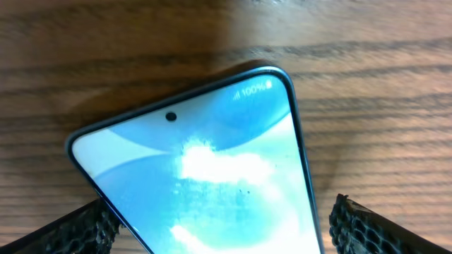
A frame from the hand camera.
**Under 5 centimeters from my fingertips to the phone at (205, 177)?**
Yes.

